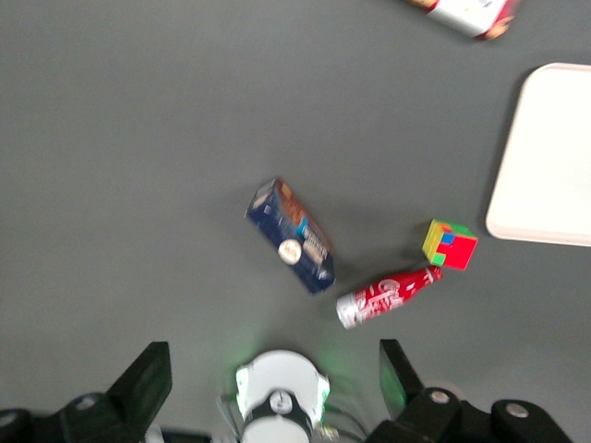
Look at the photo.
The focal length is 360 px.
The camera's distance to the point at (522, 424) comes out to 87 millimeters.
The camera sees the point at (402, 389) at a depth of 111 millimeters.
Between the point at (461, 425) and the point at (129, 384), the more distant from the lens is the point at (129, 384).
From the viewpoint of this photo, the point at (99, 401) is 105 millimeters away.
The distance from the point at (397, 385) to the point at (461, 425) is 23 millimeters.
The distance from the camera to the point at (412, 406) is 98 millimeters.
